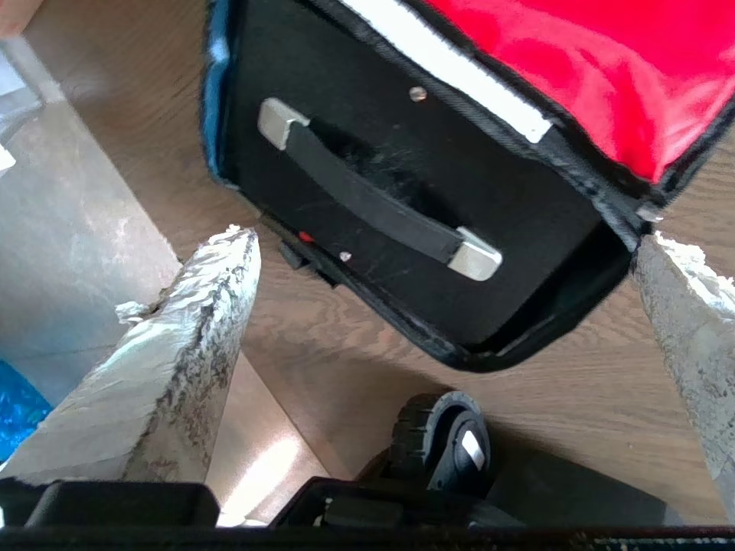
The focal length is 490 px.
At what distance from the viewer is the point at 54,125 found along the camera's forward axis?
0.788m

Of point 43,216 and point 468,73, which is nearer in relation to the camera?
point 468,73

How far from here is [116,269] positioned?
3.013ft

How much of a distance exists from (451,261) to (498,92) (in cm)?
11.5

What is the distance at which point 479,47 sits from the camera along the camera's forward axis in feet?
0.849

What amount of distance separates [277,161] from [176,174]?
0.386m

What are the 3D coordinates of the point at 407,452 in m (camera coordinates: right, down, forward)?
(0.047, 0.202, 0.559)

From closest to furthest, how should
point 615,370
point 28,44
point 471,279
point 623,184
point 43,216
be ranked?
point 623,184 < point 471,279 < point 615,370 < point 28,44 < point 43,216

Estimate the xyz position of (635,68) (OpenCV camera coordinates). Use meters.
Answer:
(0.142, -0.110, 0.251)

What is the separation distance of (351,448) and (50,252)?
71.4 cm

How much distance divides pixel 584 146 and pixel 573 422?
401mm

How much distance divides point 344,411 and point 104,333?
623 millimetres

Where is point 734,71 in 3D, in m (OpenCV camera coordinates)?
(0.209, -0.116, 0.264)

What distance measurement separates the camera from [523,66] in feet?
0.840

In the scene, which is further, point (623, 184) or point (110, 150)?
point (110, 150)

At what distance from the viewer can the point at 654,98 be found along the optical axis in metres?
0.250

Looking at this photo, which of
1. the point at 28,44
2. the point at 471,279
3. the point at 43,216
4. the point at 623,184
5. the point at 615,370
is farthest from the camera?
the point at 43,216

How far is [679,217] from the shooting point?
1.258 ft

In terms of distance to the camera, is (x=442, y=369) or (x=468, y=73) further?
(x=442, y=369)

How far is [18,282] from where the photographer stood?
3.894 feet

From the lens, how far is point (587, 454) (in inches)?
22.52

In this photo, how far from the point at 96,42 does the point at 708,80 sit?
675mm

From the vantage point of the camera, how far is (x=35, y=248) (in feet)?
3.447
